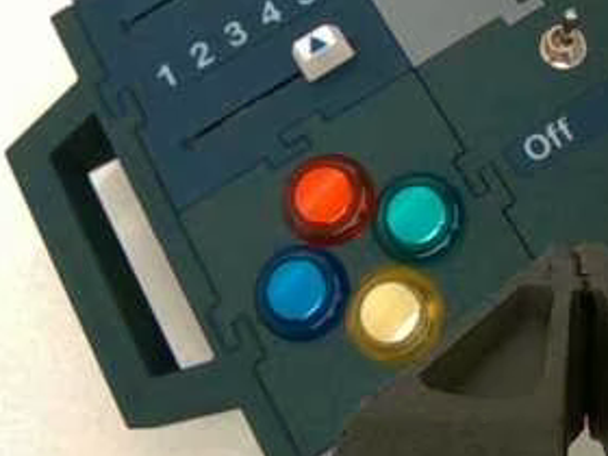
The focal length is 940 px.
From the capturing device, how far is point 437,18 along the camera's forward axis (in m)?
0.342

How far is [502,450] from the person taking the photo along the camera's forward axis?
7.9 centimetres

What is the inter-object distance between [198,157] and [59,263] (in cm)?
6.3

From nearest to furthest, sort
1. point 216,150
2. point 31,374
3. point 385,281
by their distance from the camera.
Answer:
point 385,281
point 216,150
point 31,374

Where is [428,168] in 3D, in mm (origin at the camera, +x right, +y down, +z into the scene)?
(44, -21, 332)

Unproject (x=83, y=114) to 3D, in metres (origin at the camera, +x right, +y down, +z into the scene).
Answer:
(-0.080, -0.044, 0.379)

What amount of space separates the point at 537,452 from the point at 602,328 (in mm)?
37

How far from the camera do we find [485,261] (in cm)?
32.0

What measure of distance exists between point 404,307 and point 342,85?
8.6 cm

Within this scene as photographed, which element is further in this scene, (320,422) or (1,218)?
(1,218)

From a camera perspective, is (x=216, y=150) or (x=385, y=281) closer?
(x=385, y=281)

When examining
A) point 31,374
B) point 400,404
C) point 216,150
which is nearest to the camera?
point 400,404

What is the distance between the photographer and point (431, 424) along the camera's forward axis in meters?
0.085

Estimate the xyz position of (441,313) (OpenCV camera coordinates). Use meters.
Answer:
(0.047, 0.029, 0.322)

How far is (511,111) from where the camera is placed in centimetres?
32.7

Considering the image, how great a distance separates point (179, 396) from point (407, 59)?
5.59 inches

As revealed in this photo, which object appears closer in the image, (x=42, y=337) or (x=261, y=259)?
(x=261, y=259)

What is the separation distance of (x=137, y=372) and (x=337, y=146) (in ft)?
0.341

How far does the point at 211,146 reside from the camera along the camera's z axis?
358mm

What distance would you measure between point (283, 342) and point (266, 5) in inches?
4.98

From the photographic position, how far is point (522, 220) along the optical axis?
1.047 feet

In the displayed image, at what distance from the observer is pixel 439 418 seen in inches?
3.37

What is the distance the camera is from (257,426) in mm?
335
